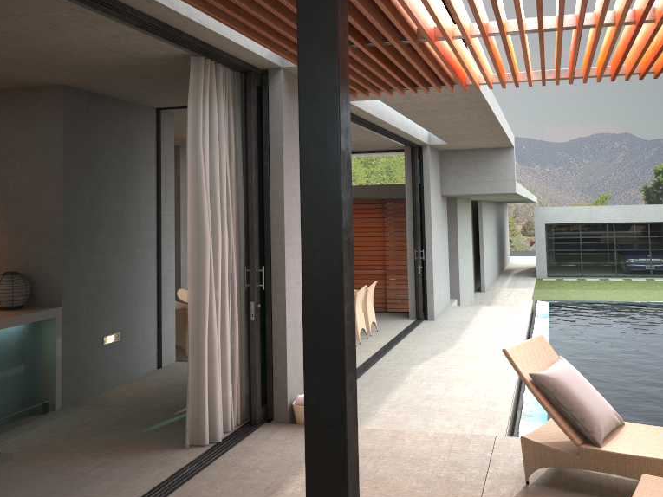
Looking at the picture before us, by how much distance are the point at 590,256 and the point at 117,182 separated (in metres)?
25.4

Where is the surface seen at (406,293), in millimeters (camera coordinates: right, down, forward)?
(1846, 1073, 19069)

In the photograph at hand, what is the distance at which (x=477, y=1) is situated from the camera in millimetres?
3958

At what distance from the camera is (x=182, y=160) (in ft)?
44.1

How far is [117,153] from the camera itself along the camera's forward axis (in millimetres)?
7899

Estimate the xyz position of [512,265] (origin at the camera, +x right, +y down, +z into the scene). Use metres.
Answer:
(8.78, 0.79, 37.60)

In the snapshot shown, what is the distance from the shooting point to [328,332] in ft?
7.15

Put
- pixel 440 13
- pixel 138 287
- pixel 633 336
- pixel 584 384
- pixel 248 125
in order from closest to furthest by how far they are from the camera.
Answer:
pixel 440 13, pixel 584 384, pixel 248 125, pixel 138 287, pixel 633 336

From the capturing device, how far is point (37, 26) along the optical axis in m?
4.82

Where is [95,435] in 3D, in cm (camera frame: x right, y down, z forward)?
(-185, 145, 622)

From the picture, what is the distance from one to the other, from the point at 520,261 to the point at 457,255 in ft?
73.9

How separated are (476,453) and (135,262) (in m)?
4.29

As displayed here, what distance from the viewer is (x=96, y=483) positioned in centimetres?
514

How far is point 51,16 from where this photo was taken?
457cm

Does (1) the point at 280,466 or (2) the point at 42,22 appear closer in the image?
(2) the point at 42,22

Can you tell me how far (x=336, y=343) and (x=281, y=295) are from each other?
4.34 metres

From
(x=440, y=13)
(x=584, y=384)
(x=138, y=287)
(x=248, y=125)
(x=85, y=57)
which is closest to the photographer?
(x=440, y=13)

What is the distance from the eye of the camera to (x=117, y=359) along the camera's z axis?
8.00 m

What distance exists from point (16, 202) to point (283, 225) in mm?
2668

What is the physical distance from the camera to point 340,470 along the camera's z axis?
7.18ft

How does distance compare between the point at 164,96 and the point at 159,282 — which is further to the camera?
the point at 159,282

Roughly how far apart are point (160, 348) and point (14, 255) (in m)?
2.20

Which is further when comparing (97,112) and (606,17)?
(97,112)
